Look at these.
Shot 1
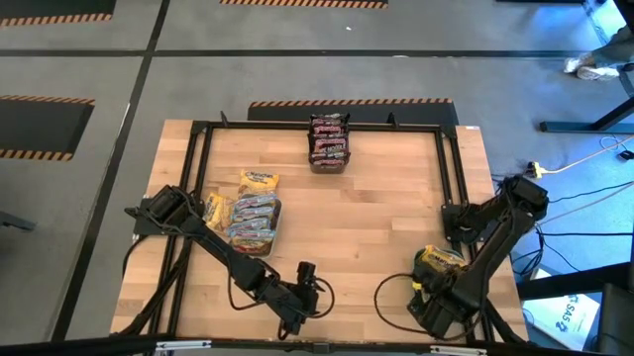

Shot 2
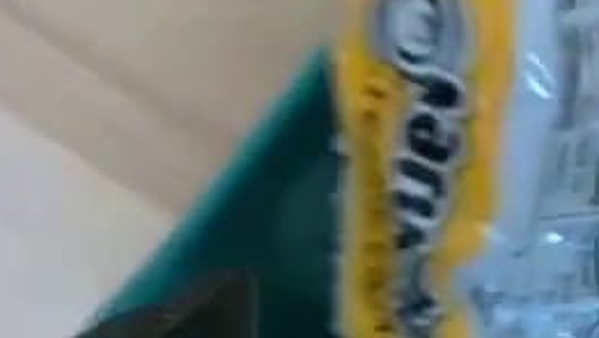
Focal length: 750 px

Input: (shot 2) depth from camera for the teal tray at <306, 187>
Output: 7 inches, roughly.
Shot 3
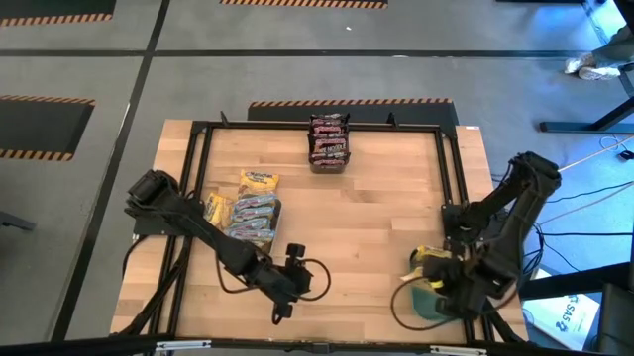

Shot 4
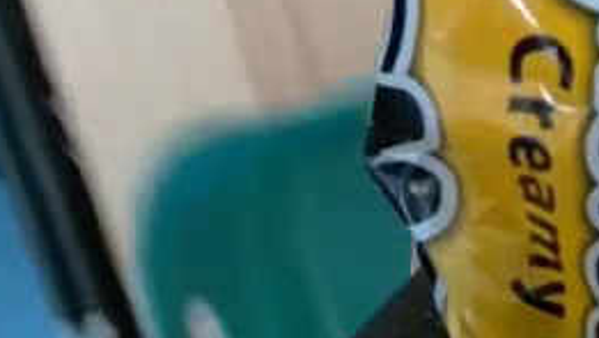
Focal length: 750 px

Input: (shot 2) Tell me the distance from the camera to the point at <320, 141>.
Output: The camera is 7 inches from the point at <320, 141>.
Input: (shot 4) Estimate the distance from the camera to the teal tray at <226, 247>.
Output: The depth is 11 inches.
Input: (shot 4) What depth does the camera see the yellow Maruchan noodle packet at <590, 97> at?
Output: That's 2 inches.
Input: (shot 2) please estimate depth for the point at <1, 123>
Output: Around 7 inches.
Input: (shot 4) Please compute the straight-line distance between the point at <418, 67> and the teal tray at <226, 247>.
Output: About 9 inches.
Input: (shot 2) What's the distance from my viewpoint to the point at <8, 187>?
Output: Close to 8 inches.
